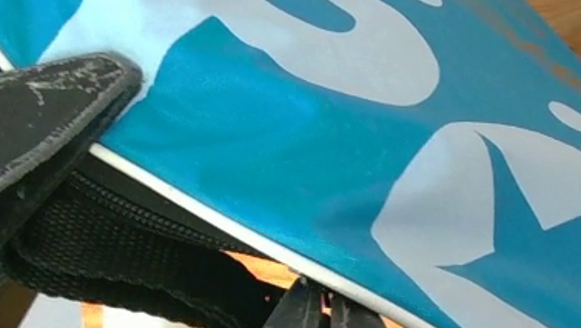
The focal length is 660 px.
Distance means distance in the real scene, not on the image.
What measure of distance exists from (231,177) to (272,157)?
0.010 meters

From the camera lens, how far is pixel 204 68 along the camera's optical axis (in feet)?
0.498

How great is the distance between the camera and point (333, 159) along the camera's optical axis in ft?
0.476

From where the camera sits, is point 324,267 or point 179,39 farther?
point 179,39

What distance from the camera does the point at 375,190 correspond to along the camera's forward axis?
14.5 cm

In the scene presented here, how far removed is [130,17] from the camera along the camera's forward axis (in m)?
0.158

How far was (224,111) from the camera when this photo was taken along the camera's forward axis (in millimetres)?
148

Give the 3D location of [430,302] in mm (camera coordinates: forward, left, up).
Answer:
(128, -28, -27)

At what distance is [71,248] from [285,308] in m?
0.051

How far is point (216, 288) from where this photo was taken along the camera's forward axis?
144mm

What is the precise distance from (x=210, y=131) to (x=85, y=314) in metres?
0.488

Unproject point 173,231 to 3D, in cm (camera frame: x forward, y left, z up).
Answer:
(14.0, 2.4, -1.4)

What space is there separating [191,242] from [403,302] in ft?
0.155

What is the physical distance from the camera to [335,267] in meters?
0.126

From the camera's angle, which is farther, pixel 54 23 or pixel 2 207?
pixel 54 23

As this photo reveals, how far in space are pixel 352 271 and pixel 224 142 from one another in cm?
4.0

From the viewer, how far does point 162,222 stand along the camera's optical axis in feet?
0.459

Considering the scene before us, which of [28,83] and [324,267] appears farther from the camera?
[28,83]

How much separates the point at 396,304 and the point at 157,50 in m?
0.079

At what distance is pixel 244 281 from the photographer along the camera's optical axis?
0.482 ft

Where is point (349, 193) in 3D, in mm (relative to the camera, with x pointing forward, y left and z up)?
(142, -13, -6)
